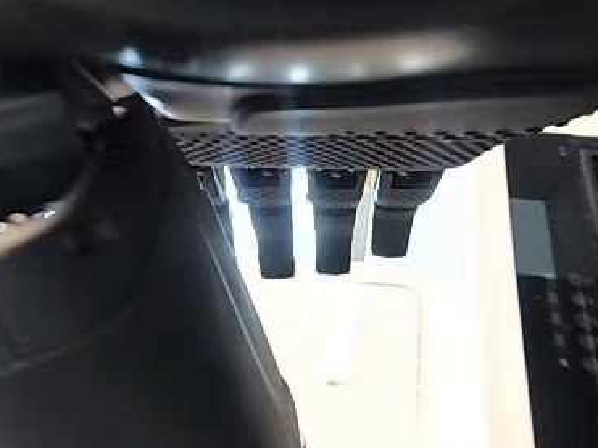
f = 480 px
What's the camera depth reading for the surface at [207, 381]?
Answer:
The surface at [207, 381] sits about 6.3 centimeters away.
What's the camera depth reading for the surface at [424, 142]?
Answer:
The surface at [424, 142] sits about 8.2 centimeters away.
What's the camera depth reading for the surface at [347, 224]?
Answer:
The surface at [347, 224] sits about 16.9 centimeters away.
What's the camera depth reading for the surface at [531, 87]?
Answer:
The surface at [531, 87] sits about 5.9 centimeters away.
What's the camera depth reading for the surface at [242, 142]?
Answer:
The surface at [242, 142] sits about 8.4 centimeters away.
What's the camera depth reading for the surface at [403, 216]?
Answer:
The surface at [403, 216] sits about 15.5 centimeters away.
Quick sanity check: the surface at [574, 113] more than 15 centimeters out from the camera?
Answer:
No
